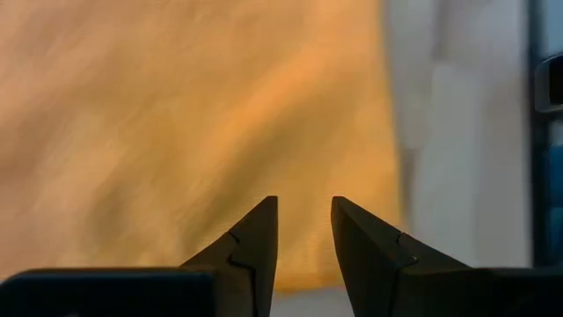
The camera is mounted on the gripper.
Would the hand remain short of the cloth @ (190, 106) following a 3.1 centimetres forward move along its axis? yes
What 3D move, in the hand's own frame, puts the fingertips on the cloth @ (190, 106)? You'd move 5.7 centimetres left, 3.3 centimetres up and 4.7 centimetres forward.
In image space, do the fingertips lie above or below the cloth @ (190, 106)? The fingertips appear below the cloth @ (190, 106) in the frame.
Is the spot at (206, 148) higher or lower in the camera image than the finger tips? The spot at (206, 148) is higher in the camera image.
